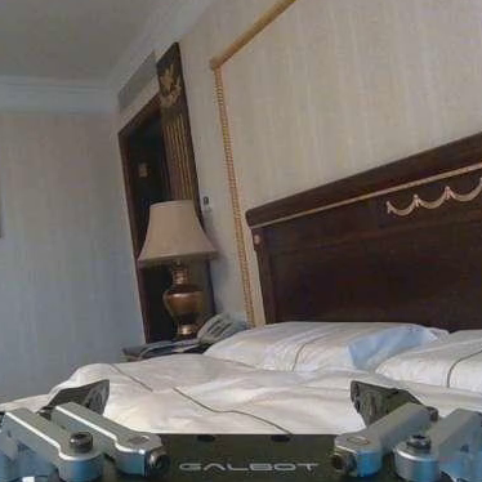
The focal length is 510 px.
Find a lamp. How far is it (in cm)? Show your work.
Location: (177, 239)
Opposite edges: (153, 206), (200, 306)
Span in pixels = √((200 − 153)² + (306 − 206)²) = 110 px
True span ≈ 58.5 cm
Depth = focal length × true span ÷ span in pixels = 510 × 58.5 ÷ 110 = 271.2 cm
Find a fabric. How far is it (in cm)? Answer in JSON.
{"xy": [291, 347], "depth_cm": 159.5}
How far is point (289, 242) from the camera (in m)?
2.12
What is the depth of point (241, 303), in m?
2.62
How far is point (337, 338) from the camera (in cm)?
153.8
